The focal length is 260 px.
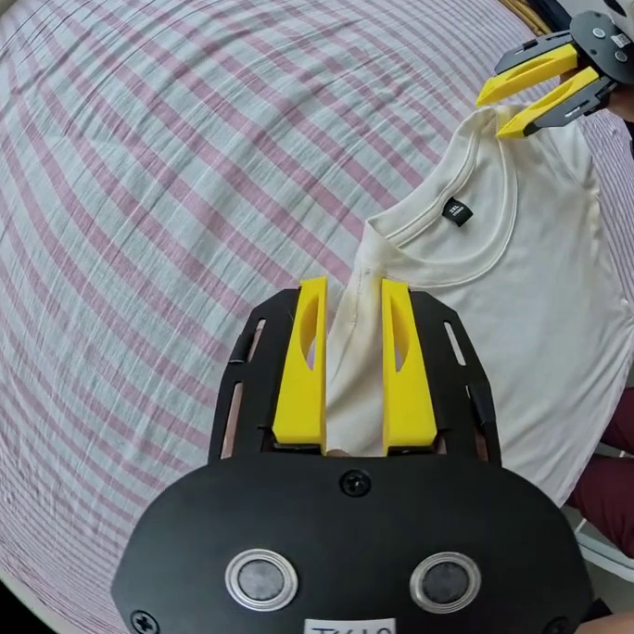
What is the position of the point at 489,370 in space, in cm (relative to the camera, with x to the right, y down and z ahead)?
(19.4, 6.7, 25.5)

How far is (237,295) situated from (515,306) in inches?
11.81

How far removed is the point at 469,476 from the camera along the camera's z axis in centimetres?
4.8

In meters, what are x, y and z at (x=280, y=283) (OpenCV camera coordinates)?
(-0.030, -0.027, 0.213)

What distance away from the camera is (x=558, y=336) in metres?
0.28

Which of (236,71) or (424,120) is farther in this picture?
(424,120)

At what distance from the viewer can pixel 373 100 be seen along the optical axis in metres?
0.20

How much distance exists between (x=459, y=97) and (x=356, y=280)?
0.899 ft

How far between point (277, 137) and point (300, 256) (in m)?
0.11

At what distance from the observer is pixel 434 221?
0.22 meters

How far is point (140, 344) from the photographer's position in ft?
0.63

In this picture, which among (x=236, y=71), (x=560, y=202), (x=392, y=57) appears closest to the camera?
(x=236, y=71)

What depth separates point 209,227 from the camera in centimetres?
19.5

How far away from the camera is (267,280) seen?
0.693 feet

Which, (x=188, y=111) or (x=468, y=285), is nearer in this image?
(x=188, y=111)

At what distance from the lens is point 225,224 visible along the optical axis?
19.8cm

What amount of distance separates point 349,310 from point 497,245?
18.3 cm

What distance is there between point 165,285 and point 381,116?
25.4 cm

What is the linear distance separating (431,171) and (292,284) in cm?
17.9

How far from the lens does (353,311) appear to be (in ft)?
0.71

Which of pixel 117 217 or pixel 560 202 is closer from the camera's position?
pixel 117 217

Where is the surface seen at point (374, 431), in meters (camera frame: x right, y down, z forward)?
(0.051, 0.109, 0.233)

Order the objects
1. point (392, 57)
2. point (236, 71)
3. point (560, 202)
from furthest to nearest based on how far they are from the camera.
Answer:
point (560, 202) > point (392, 57) > point (236, 71)
